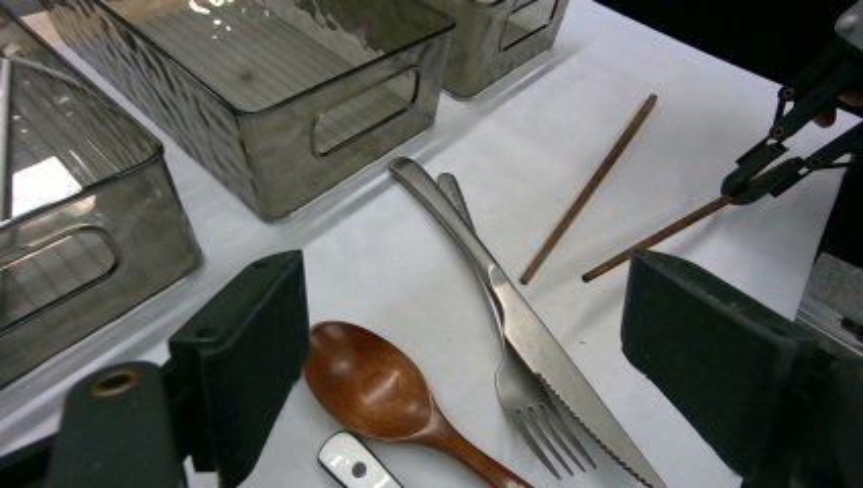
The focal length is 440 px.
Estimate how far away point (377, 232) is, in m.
0.261
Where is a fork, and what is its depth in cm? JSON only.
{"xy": [532, 411], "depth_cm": 20.5}
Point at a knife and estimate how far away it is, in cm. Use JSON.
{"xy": [540, 350], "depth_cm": 21.3}
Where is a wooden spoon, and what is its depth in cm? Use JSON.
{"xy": [363, 379], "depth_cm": 19.1}
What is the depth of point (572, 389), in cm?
20.2
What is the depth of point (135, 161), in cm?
21.3
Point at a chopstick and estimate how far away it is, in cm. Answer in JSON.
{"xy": [619, 147], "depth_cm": 34.0}
